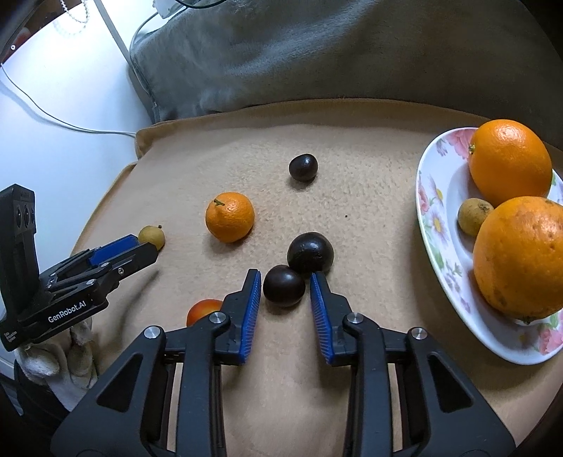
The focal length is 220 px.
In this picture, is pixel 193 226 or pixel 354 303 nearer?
pixel 354 303

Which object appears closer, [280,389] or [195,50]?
[280,389]

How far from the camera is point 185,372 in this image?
0.048m

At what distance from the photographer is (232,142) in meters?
0.239

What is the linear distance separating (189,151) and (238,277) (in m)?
0.208

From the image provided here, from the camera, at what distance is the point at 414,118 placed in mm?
166

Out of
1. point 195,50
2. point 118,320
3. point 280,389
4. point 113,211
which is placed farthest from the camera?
point 113,211

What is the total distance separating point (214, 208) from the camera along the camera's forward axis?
0.146 meters

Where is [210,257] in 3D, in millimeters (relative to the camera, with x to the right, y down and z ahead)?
(-56, 28, 160)

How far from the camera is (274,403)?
0.289 feet

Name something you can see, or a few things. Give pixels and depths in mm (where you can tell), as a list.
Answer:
- dark plum (283,285): 114 mm
- longan (473,216)
- red tomato (204,310)
- mandarin (229,217): 143 mm
- floral plate (443,243): 91 mm

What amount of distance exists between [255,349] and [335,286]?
6.1 cm

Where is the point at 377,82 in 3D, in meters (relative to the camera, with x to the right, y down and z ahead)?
(0.089, -0.133, 0.161)

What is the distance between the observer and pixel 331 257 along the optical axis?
0.398ft

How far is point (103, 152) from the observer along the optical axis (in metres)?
0.265

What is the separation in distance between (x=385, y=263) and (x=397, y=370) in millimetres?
67

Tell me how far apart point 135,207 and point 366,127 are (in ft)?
0.952

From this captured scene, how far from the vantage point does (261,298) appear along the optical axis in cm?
12.9
